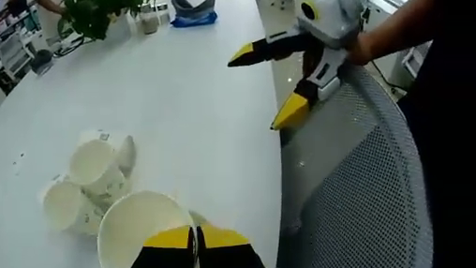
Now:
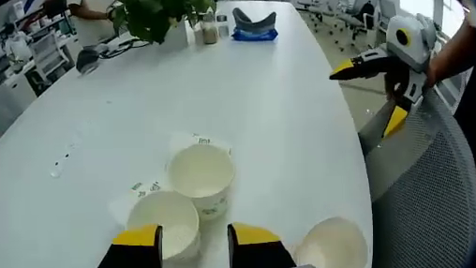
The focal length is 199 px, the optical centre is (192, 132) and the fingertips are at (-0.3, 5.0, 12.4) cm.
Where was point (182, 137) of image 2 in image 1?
[89, 132]
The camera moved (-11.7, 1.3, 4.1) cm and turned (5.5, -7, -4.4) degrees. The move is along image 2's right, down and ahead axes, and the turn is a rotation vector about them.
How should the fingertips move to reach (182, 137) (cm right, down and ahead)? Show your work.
In image 1: (89, 132)
Lens distortion: too large to triangulate
Depth ≈ 27.8 cm
Right of the camera = (x − centre x) × depth / focal length = (182 − 192) × 27.8 / 199 = -1.4 cm
Down from the camera = (y − centre y) × depth / focal length = (137 − 132) × 27.8 / 199 = 0.7 cm
From the fingertips = (right, down, depth) − fingertips = (-1.4, 0.7, 27.8) − (-0.3, 5.0, 12.4) = (-1.1, -4.3, 15.4) cm
Would closing now pinch that exact spot? no
